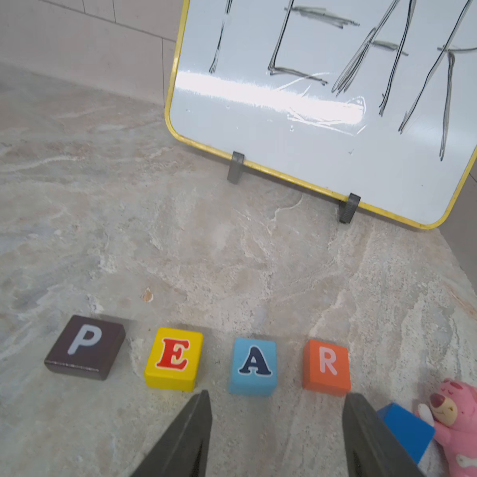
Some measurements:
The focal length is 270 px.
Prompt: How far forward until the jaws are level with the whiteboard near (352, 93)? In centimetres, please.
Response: I'd say 27.5 cm.

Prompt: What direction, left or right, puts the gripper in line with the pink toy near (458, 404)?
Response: The pink toy near (458, 404)? right.

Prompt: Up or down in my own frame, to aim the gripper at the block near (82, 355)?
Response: You'd move down.

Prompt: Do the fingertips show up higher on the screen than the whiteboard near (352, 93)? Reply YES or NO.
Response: NO.

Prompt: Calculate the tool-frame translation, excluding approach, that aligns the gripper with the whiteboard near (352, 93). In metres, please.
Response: Go 0.082 m right and 0.103 m up.

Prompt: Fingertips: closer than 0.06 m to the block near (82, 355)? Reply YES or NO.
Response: NO.

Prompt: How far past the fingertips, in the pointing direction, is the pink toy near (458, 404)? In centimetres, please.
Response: Looks like 5.7 cm.

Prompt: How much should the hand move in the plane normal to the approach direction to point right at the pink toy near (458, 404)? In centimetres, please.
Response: Shift 12.3 cm right and 7.8 cm down.

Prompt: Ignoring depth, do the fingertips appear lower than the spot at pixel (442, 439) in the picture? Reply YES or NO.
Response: NO.

